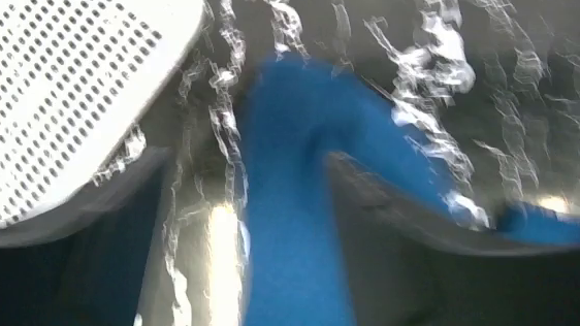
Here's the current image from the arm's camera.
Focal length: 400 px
Operator: Find the distance between the blue cloth at pixel (x=308, y=111) and the camera.
Robot: 347 mm
Operator: Compute the lateral displacement of the blue cloth at pixel (x=308, y=111) from the center of the fingertips.
Robot: right by 50 mm
